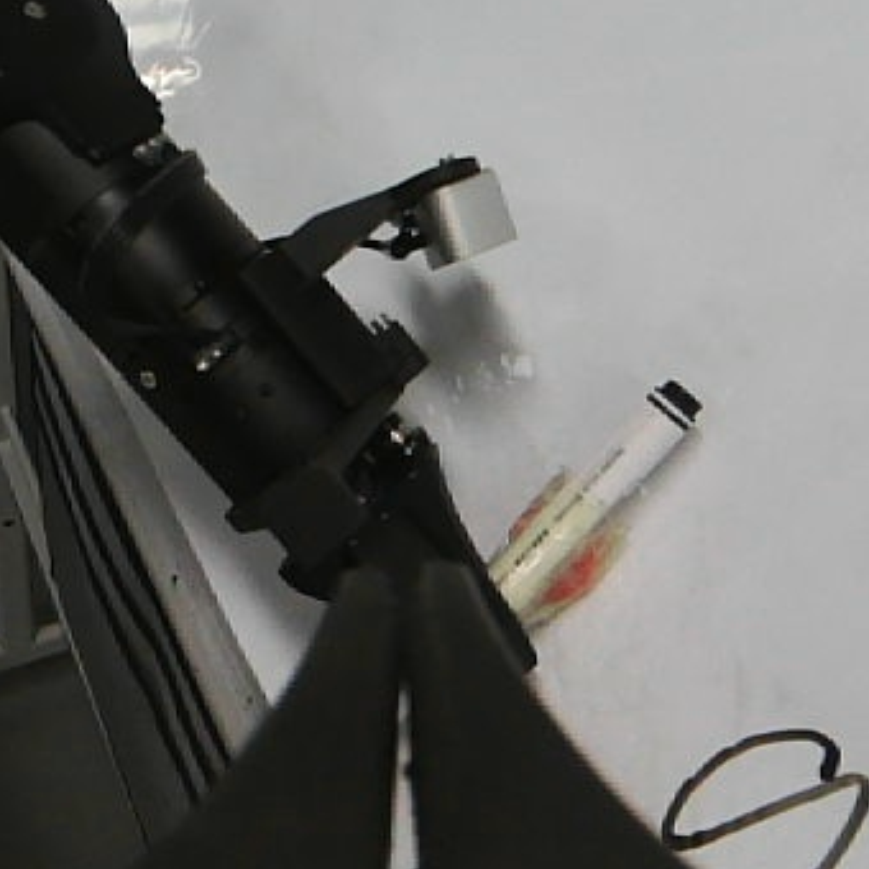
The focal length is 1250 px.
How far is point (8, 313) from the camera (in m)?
1.004
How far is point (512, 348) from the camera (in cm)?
42.5
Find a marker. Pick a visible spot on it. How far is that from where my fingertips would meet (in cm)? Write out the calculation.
Where the fingertips would meet: pixel (416, 655), depth ≈ 11.7 cm
Marker: pixel (561, 548), depth ≈ 37.4 cm
Forward = object depth - fingertip depth = 37.4 - 11.7 = 25.7 cm
Right of the fingertips ≈ 4.5 cm
Down from the fingertips ≈ 3.8 cm
Distance = sqrt(forward^2 + right^2 + down^2) = sqrt(25.7^2 + 4.5^2 + 3.8^2) = 26.4 cm
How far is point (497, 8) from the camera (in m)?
0.479
